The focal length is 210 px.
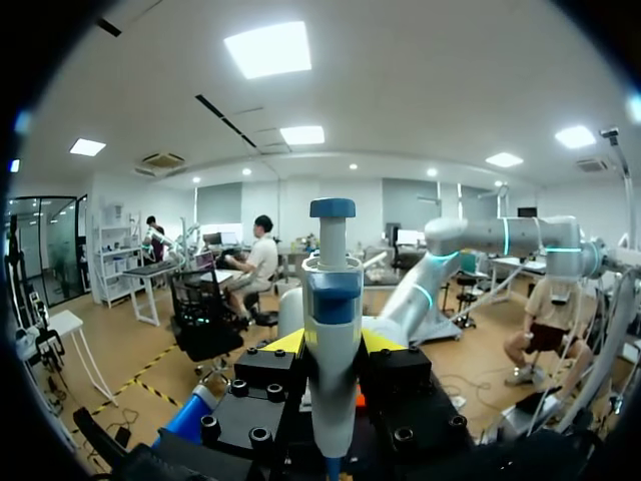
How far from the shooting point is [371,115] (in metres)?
2.249

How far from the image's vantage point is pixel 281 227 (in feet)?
17.650

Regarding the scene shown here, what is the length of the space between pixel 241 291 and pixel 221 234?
3.706 metres

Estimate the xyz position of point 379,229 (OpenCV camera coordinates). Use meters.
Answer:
(1.243, -0.509, 5.303)

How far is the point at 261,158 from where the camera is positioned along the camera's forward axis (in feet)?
11.720

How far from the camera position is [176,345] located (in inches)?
69.75

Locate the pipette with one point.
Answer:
[333, 291]

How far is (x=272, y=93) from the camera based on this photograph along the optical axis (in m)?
1.686

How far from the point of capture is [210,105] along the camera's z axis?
64.54 inches

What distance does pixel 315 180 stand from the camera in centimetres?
512.0

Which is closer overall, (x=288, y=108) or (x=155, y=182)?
(x=288, y=108)

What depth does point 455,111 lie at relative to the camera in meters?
1.775

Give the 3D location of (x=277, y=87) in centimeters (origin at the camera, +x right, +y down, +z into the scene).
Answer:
(-51.1, -158.9, 159.0)

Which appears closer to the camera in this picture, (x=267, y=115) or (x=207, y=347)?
(x=207, y=347)

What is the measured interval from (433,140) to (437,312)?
8.406 ft

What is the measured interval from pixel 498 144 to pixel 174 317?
4514 mm

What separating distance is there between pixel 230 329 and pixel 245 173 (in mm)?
4008

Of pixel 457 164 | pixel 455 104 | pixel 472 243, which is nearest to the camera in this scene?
pixel 472 243
